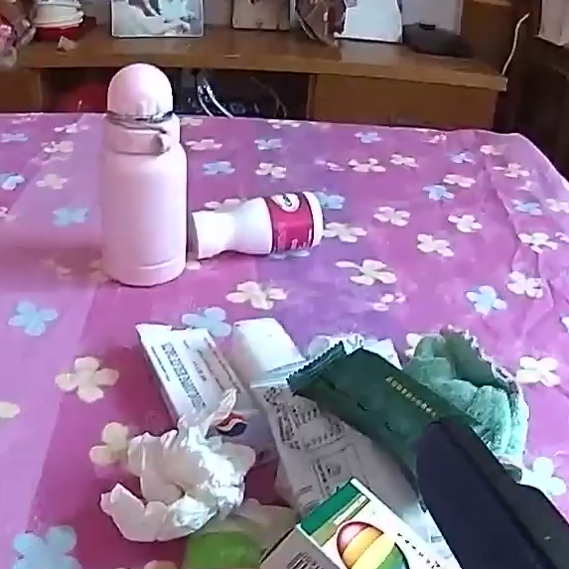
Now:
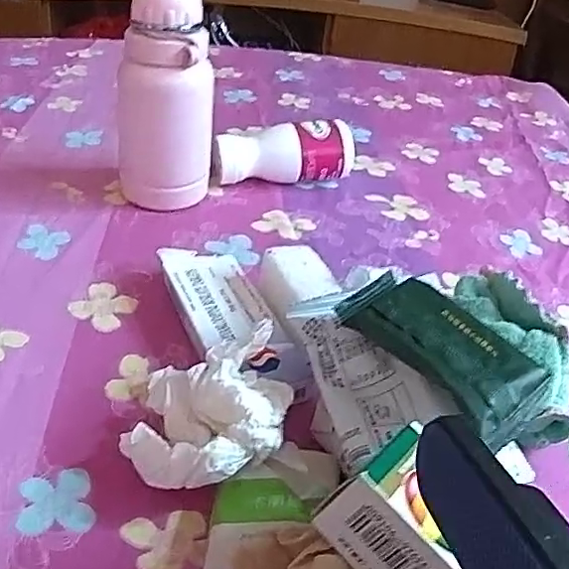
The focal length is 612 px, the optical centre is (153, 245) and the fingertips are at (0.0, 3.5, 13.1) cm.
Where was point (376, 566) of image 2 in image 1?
out of view
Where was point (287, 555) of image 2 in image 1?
out of view
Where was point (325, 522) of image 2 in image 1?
[269, 568]
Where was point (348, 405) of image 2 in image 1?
[302, 465]
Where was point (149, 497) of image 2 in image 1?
[128, 549]
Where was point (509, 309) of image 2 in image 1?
[465, 367]
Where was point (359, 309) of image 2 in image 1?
[311, 379]
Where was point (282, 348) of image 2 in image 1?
[248, 413]
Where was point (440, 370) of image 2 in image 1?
[382, 433]
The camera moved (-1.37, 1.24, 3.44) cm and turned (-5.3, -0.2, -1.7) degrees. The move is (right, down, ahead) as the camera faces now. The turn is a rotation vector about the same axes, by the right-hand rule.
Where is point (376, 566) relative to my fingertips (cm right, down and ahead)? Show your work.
Same point in image 1: out of view, so can't triangulate
Depth ~ 15.5 cm
Right of the camera ~ 6.6 cm
Down from the camera ~ 9.5 cm
From the fingertips = (right, down, depth) - fingertips = (6.6, 9.5, 15.5) - (0.0, 3.5, 13.1) = (6.6, 6.0, 2.4) cm
Between the fingers? no
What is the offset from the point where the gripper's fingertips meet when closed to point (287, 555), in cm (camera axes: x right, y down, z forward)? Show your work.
Same point in image 1: out of view, so can't triangulate
Depth ~ 18.2 cm
Right of the camera ~ 4.5 cm
Down from the camera ~ 10.4 cm
From the fingertips = (right, down, depth) - fingertips = (4.5, 10.4, 18.2) - (0.0, 3.5, 13.1) = (4.5, 6.9, 5.1) cm
Between the fingers? no
